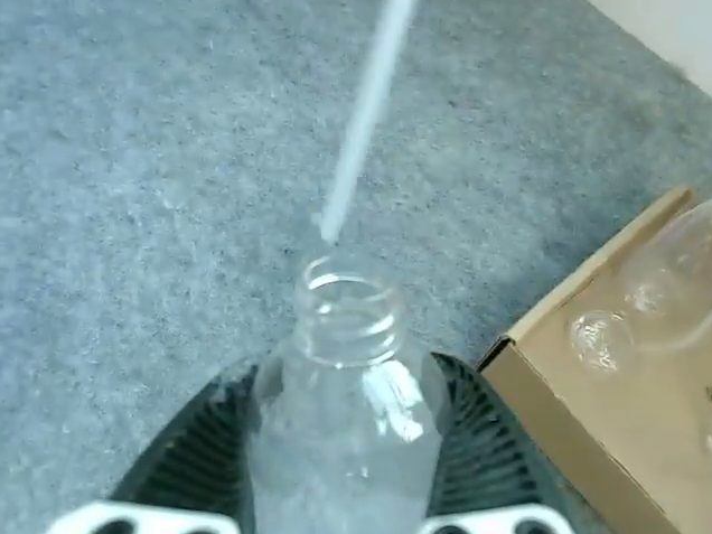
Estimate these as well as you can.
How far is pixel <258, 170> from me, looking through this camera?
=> 10.8 in or so.
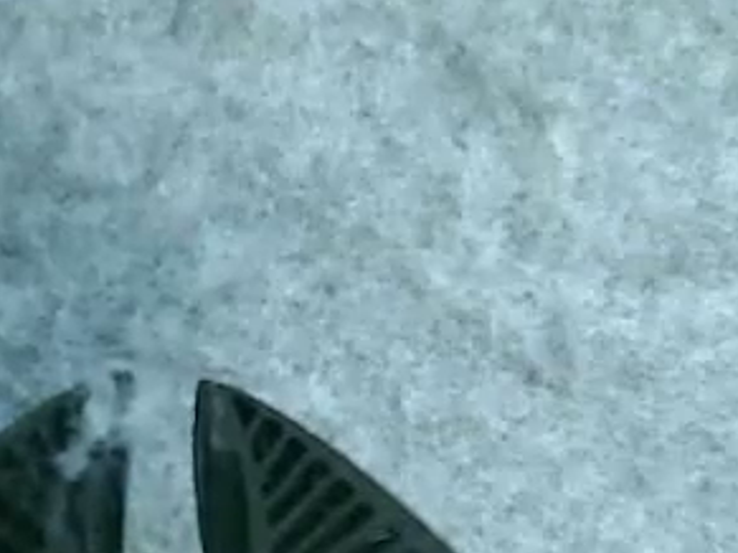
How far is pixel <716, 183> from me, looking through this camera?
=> 5.8 in or so.
